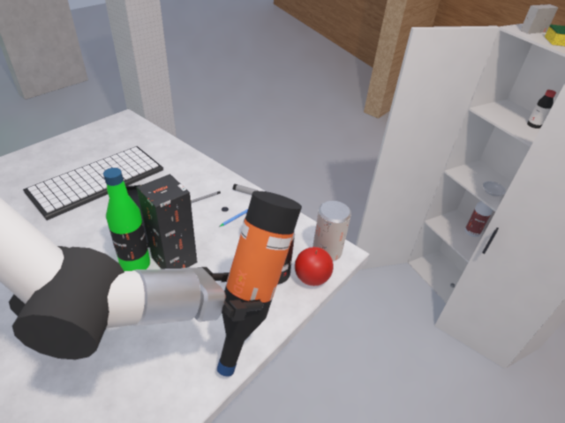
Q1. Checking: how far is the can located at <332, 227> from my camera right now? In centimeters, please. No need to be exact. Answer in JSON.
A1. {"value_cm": 82}

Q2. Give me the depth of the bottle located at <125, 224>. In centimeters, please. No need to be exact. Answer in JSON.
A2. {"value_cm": 75}

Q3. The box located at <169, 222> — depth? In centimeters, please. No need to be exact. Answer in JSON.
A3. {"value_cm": 75}

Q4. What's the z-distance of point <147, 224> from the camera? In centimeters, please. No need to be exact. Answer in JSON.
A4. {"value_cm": 79}

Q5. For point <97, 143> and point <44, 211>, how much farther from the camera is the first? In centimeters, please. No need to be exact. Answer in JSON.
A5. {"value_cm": 24}

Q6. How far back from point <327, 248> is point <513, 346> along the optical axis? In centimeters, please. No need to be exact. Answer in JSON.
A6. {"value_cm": 75}

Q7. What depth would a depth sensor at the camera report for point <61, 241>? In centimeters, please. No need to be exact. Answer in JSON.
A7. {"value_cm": 89}

